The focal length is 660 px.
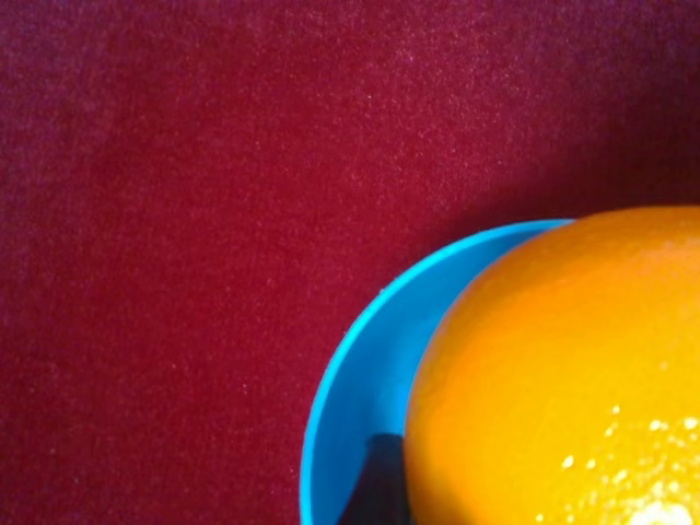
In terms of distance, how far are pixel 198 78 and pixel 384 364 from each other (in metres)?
0.113

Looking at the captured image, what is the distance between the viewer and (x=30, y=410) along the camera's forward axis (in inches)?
8.17

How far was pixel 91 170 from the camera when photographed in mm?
217

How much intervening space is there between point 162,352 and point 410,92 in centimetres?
11.5

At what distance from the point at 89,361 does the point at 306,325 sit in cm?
6.9

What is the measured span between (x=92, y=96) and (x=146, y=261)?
0.059 m

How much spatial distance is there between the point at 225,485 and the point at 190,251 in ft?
0.238

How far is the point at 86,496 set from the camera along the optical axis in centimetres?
20.2

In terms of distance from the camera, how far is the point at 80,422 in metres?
0.206

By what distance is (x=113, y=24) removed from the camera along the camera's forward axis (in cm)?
22.5

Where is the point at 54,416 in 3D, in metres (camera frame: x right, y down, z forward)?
(-0.091, 0.048, 0.207)

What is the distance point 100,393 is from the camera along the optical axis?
207 millimetres

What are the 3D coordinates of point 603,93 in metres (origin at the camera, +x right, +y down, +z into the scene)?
(0.081, -0.054, 0.216)

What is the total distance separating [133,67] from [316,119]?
63 millimetres

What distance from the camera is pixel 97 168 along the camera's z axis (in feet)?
0.713

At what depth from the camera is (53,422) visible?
207 mm

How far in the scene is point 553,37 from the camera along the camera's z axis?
0.219 meters

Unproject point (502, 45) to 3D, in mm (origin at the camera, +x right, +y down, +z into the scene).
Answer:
(50, -71, 220)
